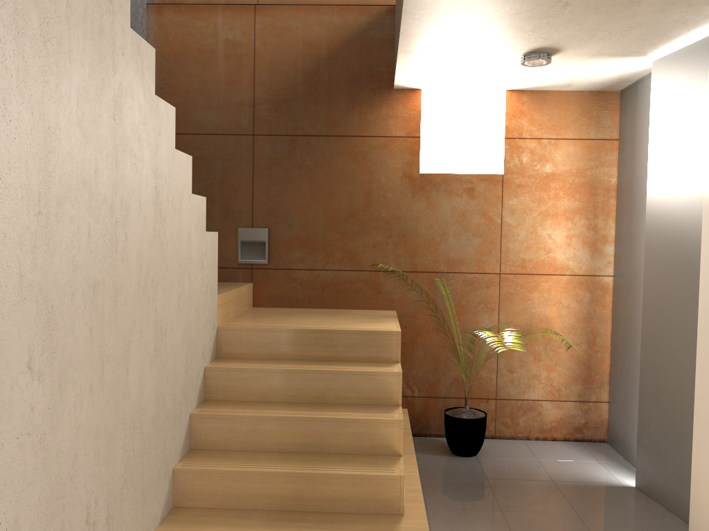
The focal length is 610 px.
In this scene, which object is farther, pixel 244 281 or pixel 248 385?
pixel 244 281

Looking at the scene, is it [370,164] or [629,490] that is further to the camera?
[370,164]

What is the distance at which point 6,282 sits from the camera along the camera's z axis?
1500mm

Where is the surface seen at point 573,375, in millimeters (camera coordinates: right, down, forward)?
(1586, 794, 4444)

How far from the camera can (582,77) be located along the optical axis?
4.00 meters

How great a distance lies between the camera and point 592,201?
4.39 m

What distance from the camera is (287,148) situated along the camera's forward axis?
4.45m

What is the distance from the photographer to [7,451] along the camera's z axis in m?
1.52

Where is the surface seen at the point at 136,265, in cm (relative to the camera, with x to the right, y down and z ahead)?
(-82, 0, 231)

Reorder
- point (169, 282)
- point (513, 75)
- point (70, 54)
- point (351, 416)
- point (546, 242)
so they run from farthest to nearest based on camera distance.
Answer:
point (546, 242)
point (513, 75)
point (351, 416)
point (169, 282)
point (70, 54)

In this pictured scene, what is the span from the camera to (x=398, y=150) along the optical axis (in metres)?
4.42

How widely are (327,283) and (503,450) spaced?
1.70 meters

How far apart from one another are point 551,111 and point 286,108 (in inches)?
74.5

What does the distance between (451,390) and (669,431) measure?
1515mm

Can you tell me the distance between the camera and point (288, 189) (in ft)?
14.6

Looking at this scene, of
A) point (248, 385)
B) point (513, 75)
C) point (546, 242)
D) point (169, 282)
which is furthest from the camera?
point (546, 242)

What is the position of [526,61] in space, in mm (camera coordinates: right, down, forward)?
(997, -1182, 3559)

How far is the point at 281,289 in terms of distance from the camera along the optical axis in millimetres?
4496

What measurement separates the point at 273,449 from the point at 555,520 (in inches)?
59.6

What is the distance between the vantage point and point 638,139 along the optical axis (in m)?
4.03

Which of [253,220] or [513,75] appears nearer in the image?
[513,75]

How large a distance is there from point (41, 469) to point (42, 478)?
27 millimetres

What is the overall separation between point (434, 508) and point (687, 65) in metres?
2.71
